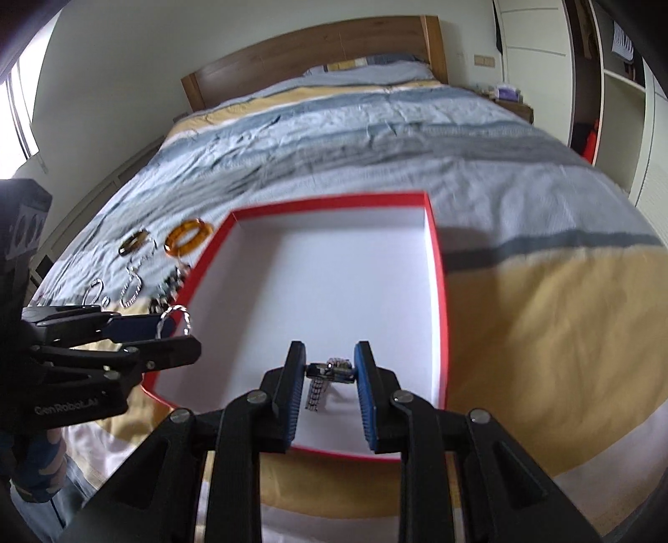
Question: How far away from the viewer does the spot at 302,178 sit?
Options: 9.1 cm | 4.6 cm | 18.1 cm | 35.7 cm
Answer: 35.7 cm

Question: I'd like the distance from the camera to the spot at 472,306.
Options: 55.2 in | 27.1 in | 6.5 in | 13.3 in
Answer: 6.5 in

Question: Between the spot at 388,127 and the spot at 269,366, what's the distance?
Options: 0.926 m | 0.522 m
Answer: 0.522 m

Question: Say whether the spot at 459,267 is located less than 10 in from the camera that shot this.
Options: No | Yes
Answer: Yes

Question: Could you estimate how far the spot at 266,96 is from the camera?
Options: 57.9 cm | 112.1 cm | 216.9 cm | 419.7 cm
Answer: 112.1 cm

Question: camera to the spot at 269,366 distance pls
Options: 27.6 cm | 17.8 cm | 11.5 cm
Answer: 17.8 cm

